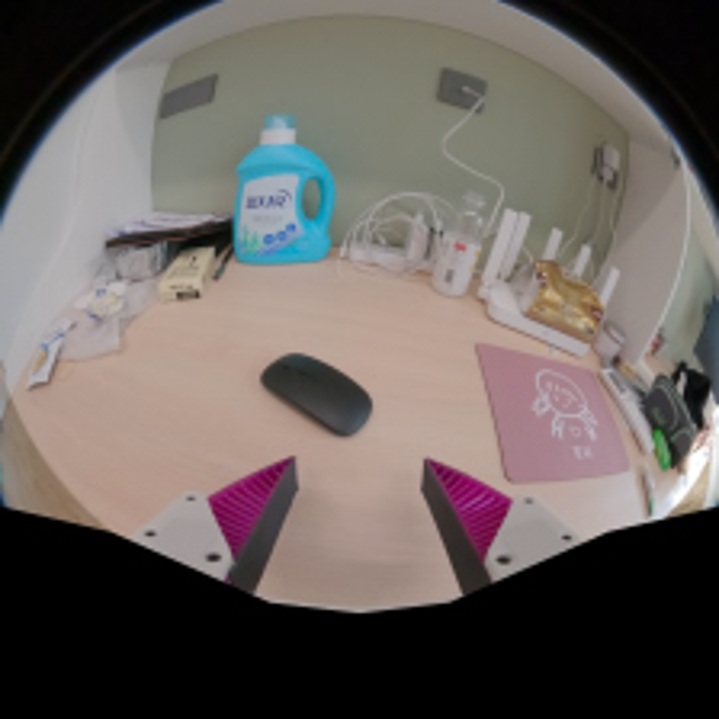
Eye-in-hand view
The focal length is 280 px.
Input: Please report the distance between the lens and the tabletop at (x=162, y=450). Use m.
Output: Roughly 0.193 m
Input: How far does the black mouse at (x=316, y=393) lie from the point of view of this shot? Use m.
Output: Roughly 0.246 m
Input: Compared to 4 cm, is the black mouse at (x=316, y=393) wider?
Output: Yes
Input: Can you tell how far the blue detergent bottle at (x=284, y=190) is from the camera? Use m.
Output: Roughly 0.383 m
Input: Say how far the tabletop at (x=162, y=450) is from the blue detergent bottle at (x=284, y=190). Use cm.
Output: Roughly 40.4 cm
